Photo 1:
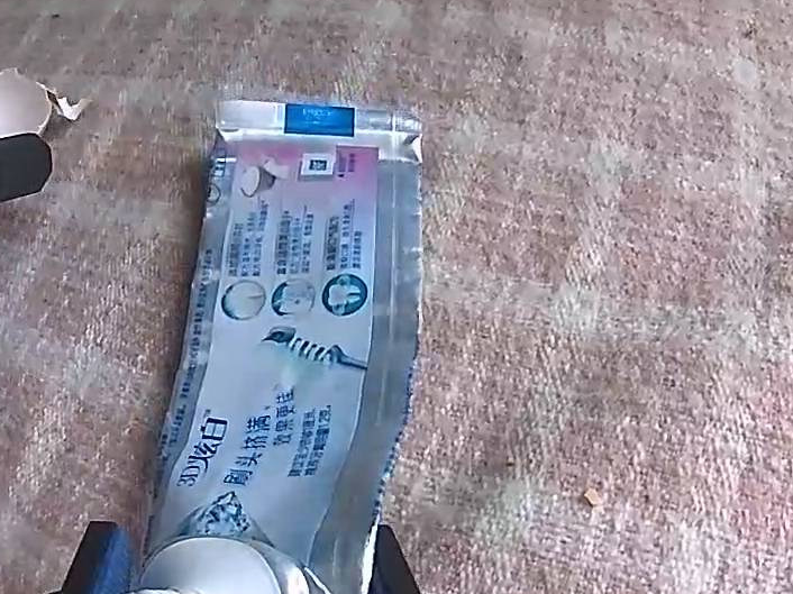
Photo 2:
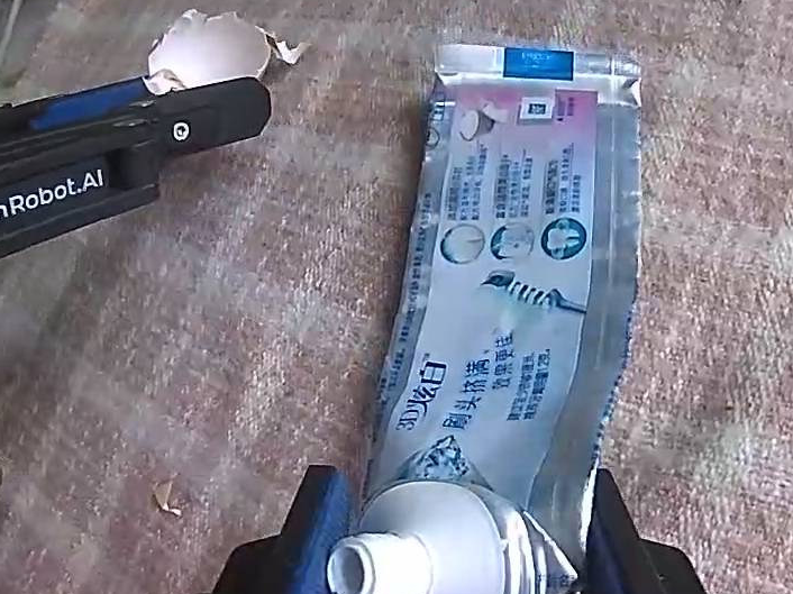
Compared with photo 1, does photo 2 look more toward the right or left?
left
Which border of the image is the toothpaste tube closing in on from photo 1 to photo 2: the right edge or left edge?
right edge
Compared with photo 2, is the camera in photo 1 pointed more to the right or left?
right
